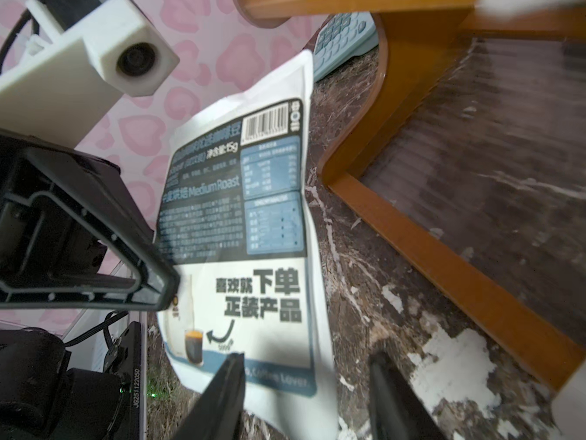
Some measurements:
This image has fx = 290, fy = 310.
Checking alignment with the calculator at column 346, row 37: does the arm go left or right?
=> I'm going with right.
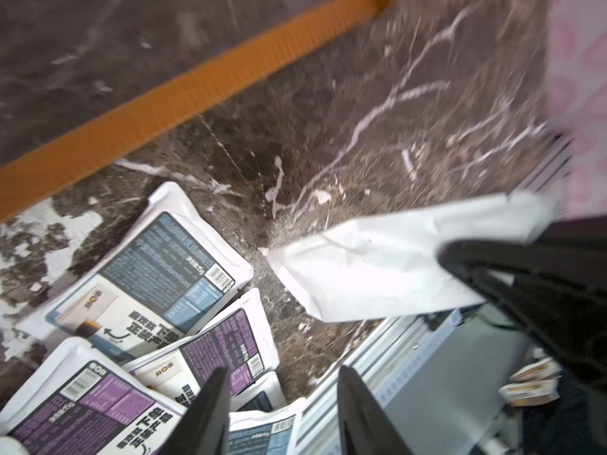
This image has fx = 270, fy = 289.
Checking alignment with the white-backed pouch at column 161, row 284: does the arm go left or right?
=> I'm going with left.
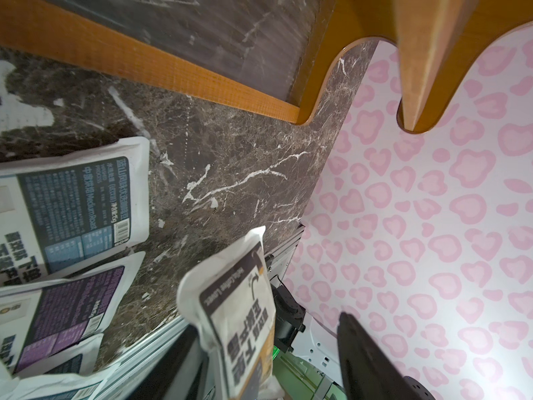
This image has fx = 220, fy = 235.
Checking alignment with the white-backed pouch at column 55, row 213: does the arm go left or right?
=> I'm going with left.
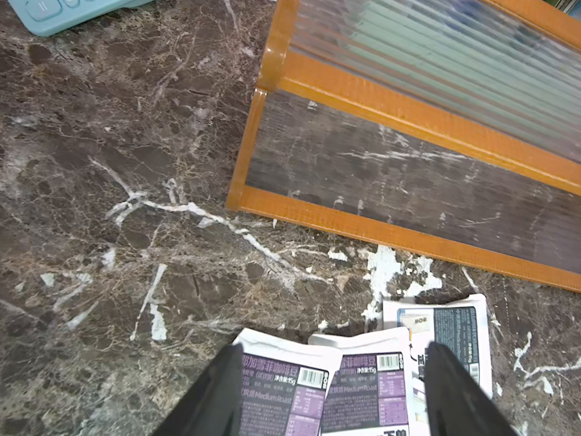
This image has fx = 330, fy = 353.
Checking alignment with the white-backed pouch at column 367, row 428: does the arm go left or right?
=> I'm going with right.
